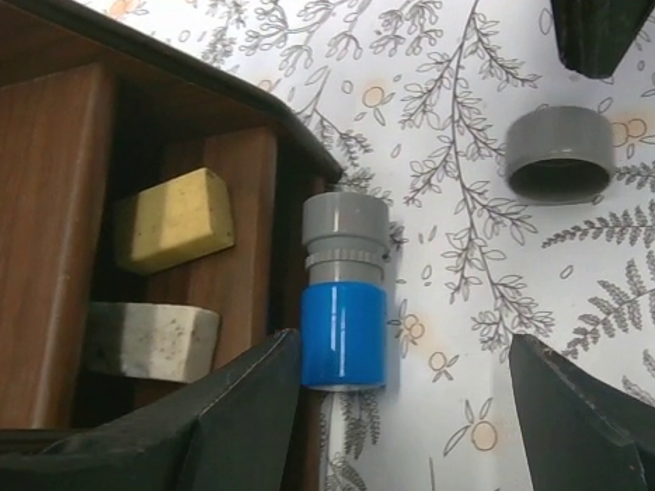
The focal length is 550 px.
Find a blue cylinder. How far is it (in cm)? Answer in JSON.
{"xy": [344, 313], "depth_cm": 16.8}
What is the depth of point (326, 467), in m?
0.182
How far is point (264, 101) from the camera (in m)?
0.169
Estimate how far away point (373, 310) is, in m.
0.173
